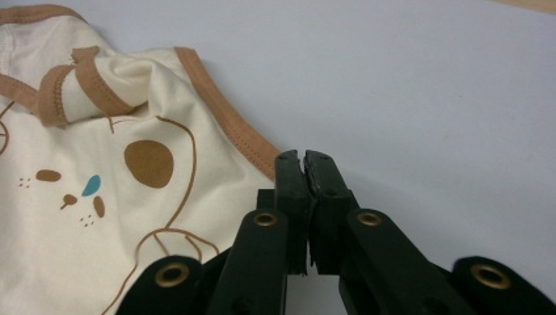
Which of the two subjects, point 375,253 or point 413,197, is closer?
point 375,253

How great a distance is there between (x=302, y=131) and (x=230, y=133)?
0.041 m

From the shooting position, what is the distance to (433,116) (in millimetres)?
161

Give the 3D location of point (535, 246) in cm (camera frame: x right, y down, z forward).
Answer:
(11.6, 4.0, 12.7)

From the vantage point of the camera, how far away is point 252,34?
0.202 meters

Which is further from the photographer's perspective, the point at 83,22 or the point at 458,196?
the point at 83,22

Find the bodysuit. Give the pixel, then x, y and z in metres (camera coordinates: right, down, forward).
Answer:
(99,217), at (-0.084, 0.028, 0.133)

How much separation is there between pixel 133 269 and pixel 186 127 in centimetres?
6.6

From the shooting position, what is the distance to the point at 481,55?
179 millimetres

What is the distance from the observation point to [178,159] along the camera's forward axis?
135 mm

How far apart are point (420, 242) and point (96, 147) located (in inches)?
6.87

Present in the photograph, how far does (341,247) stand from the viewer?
7.8 cm

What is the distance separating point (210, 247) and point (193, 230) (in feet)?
0.036

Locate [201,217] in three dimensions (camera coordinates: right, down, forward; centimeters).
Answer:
(-3.2, 2.5, 12.1)

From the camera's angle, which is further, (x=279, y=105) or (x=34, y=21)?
(x=34, y=21)

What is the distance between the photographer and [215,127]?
0.140 m

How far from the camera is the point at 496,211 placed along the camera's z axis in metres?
0.135

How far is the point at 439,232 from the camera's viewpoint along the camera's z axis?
13.2cm
